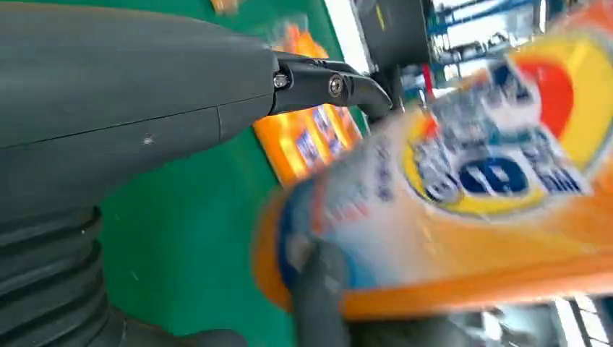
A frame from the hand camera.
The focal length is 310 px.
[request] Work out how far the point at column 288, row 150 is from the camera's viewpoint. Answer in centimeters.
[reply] I'd say 41 centimeters.
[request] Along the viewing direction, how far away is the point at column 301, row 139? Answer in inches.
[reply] Close to 17 inches.
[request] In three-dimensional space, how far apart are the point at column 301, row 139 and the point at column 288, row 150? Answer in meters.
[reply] Straight line: 0.03 meters.
